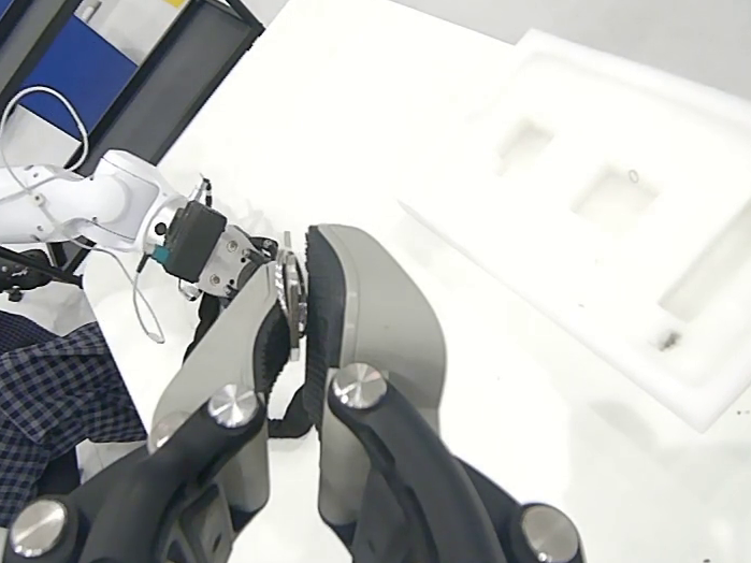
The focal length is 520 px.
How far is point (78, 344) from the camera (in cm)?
90.7
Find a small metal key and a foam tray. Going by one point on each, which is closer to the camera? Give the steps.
Small metal key: at (291, 289), depth ≈ 11.8 cm
Foam tray: at (673, 220), depth ≈ 36.0 cm
Comparison: 11.8 < 36.0
Closer: small metal key
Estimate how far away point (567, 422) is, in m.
0.381
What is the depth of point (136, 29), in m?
2.385
